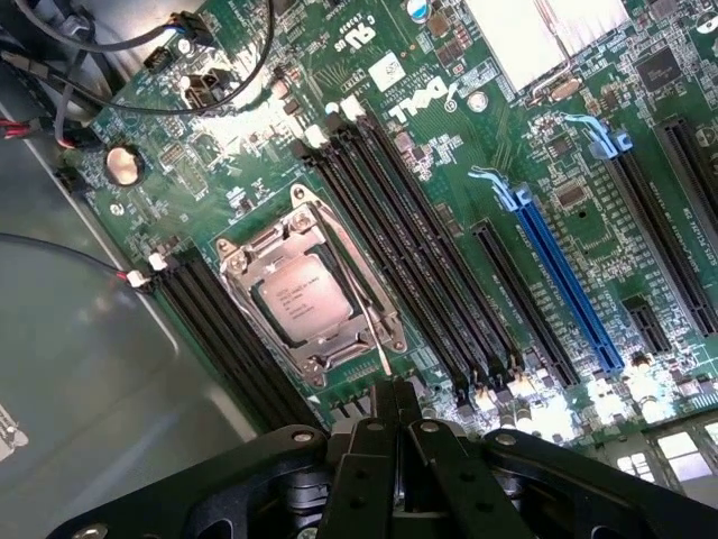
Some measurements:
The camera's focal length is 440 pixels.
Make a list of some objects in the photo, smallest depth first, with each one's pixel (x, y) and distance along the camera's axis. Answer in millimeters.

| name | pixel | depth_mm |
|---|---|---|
| silver heatsink | [528, 39] | 169 |
| black expansion slot | [677, 138] | 170 |
| black expansion slot | [634, 188] | 176 |
| blue expansion slot | [519, 202] | 185 |
| green motherboard | [576, 200] | 192 |
| black RAM slot | [644, 319] | 193 |
| black cable | [52, 74] | 196 |
| black RAM slot | [407, 189] | 204 |
| black expansion slot | [559, 362] | 207 |
| black RAM slot | [373, 182] | 209 |
| black cable | [74, 70] | 213 |
| black RAM slot | [398, 271] | 223 |
| black cable | [65, 250] | 237 |
| black expansion slot | [192, 290] | 258 |

